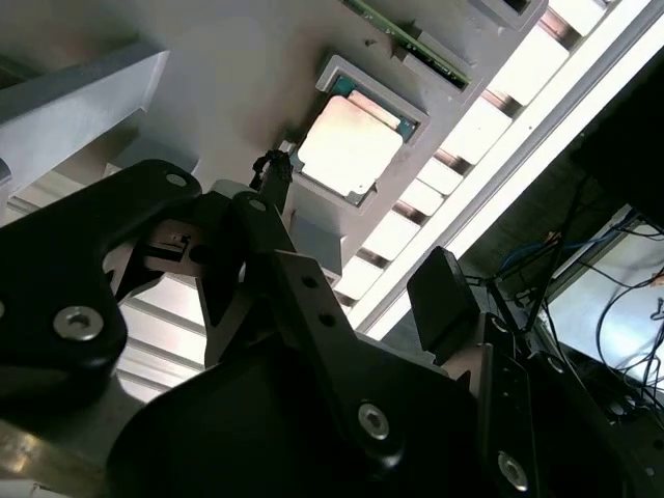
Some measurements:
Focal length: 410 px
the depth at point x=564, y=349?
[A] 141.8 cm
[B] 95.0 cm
A
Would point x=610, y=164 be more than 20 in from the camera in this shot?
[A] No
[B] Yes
B
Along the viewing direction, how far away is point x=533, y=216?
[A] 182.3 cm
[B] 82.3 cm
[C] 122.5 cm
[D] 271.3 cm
C
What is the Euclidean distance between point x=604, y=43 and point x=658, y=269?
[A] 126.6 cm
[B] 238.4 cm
A
